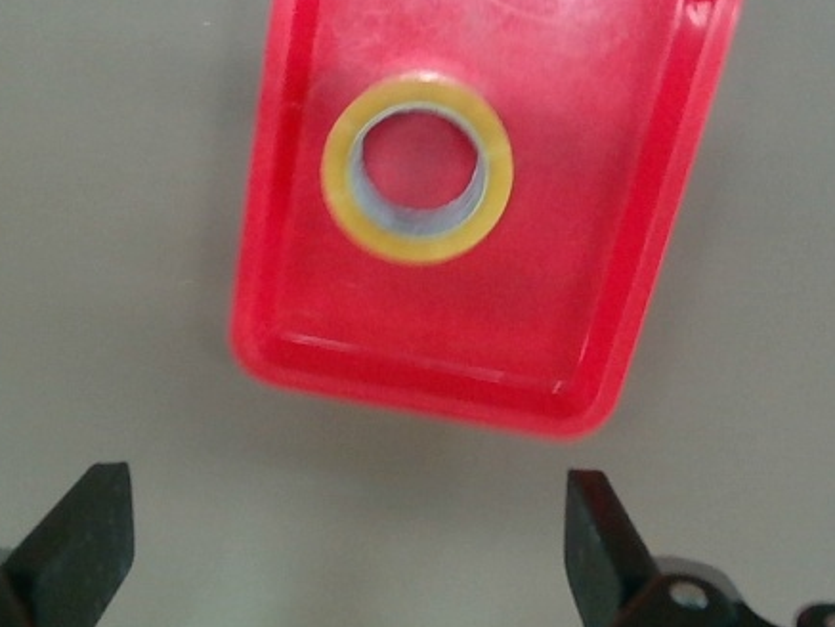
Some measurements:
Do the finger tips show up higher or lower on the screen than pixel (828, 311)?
Lower.

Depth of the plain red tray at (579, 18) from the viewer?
Around 45.3 cm.

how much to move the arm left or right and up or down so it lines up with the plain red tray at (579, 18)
12.2 cm to the right and 14.7 cm up.

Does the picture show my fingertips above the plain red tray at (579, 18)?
No.

